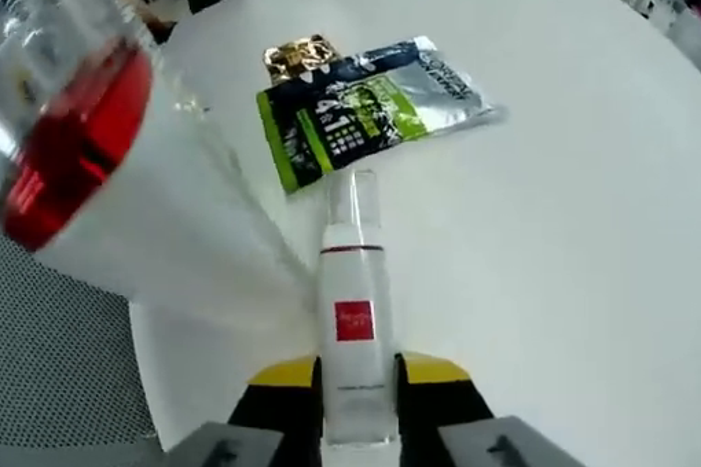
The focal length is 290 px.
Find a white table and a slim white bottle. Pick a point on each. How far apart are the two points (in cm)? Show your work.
White table: at (586, 216), depth ≈ 13.8 cm
Slim white bottle: at (356, 312), depth ≈ 10.7 cm
Difference in the image plane ≈ 14.4 cm
Depth difference = 13.8 − 10.7 = 3.1 cm
Straight-line distance = √(difference in the image plane² + depth difference²) = √(14.4² + 3.1²) = 14.7 cm
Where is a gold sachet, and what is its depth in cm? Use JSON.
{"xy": [294, 55], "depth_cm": 22.8}
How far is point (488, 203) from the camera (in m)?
0.148
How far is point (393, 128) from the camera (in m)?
0.171
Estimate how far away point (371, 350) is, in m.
0.101
